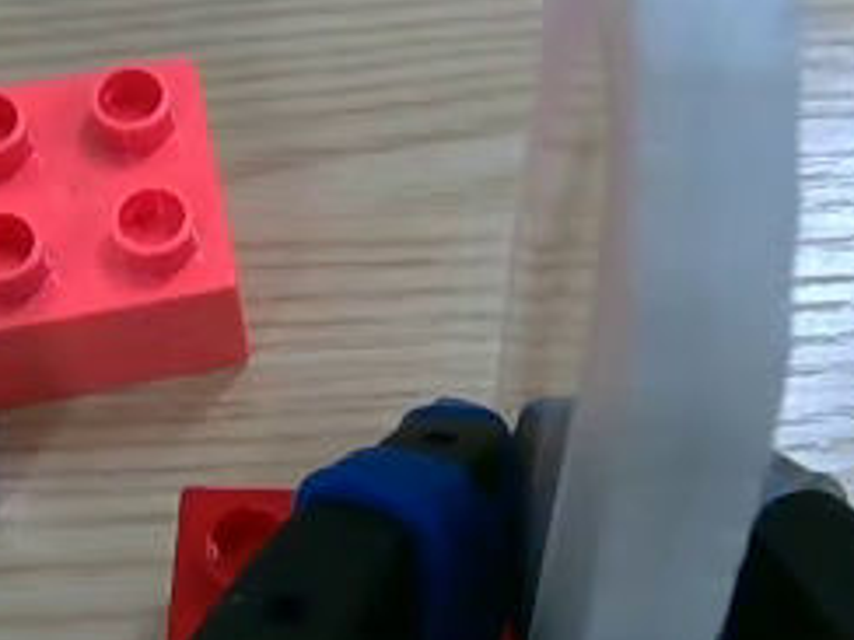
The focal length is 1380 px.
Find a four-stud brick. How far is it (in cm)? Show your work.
Pixel: (85, 225)
Edge pixels: (35, 81), (92, 394)
Size in the image = √((92 − 35)² + (394 − 81)²) = 318 px
True size ≈ 3.6 cm
Depth = focal length × true size ÷ size in the image = 1380 × 3.6 ÷ 318 = 15.6 cm
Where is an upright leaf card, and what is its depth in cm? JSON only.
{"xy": [659, 138], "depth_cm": 8.3}
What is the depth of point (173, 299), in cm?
14.9
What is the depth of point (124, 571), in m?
0.16
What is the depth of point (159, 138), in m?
0.15
